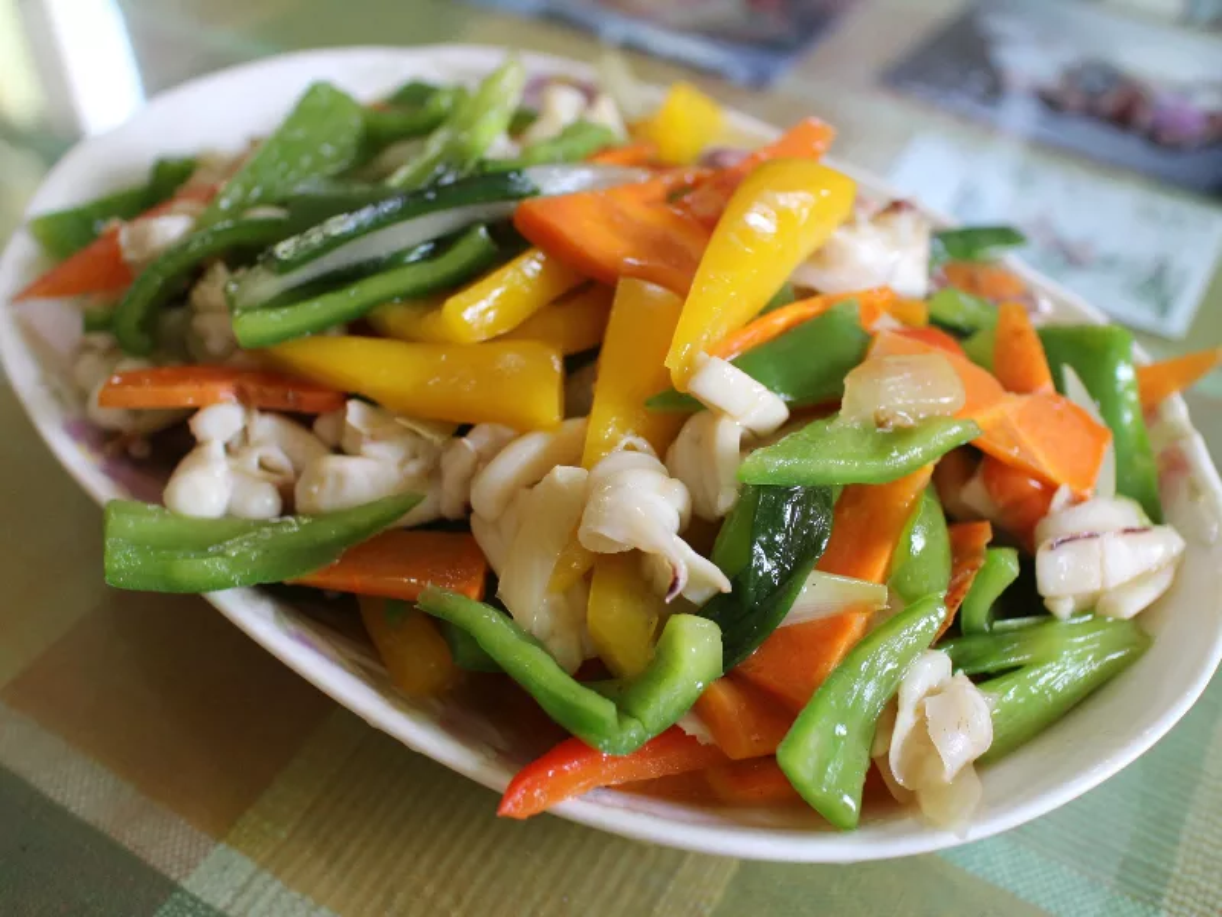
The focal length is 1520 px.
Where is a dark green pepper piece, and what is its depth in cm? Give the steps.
Position in the image: (231, 546)
Opposite edges: (106, 558), (420, 497)
Size in the image = √((420 − 106)² + (558 − 497)²) = 320 px
Real size ≈ 6.2 cm
Depth = focal length × real size ÷ size in the image = 1520 × 6.2 ÷ 320 = 29.4 cm
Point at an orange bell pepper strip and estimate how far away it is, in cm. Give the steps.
Position in the image: (437, 376)
Opposite edges: (263, 352), (559, 392)
Size in the image = √((559 − 263)² + (392 − 352)²) = 299 px
Real size ≈ 6.0 cm
Depth = focal length × real size ÷ size in the image = 1520 × 6.0 ÷ 299 = 30.5 cm
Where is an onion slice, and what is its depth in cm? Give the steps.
Position in the image: (834, 598)
Opposite edges: (785, 615), (886, 589)
Size in the image = √((886 − 785)² + (615 − 589)²) = 104 px
Real size ≈ 1.9 cm
Depth = focal length × real size ÷ size in the image = 1520 × 1.9 ÷ 104 = 27.8 cm
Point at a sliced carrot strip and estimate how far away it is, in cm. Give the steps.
Position in the image: (214, 390)
Opposite edges: (104, 387), (342, 393)
Size in the image = √((342 − 104)² + (393 − 387)²) = 238 px
Real size ≈ 5.0 cm
Depth = focal length × real size ÷ size in the image = 1520 × 5.0 ÷ 238 = 31.9 cm
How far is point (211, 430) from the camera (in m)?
0.313
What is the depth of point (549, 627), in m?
0.278
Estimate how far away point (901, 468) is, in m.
0.284
